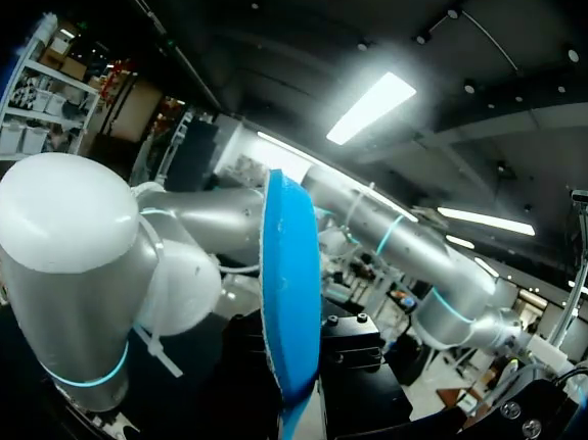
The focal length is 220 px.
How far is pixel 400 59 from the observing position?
157.2cm

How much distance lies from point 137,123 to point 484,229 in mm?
7749

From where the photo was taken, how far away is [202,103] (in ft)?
13.205

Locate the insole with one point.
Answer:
[289,287]

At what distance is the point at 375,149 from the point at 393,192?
1.427 metres

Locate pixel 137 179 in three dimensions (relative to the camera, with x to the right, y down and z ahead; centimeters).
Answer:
(-311.3, -80.7, 341.9)

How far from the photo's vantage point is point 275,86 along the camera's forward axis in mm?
3291

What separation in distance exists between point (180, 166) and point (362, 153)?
345.2cm

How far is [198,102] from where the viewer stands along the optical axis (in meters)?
3.932

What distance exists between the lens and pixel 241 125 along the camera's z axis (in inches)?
177.87

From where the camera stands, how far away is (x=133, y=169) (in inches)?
129.80

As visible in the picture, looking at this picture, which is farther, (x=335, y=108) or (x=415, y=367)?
(x=335, y=108)

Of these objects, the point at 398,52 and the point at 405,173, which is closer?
the point at 398,52

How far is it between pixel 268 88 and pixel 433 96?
285.5cm

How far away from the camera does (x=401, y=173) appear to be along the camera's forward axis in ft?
13.481

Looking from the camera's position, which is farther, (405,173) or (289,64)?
(405,173)

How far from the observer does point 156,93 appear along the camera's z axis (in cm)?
300.2

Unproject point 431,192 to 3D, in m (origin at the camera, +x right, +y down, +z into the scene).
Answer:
(3.013, -0.612, 4.059)
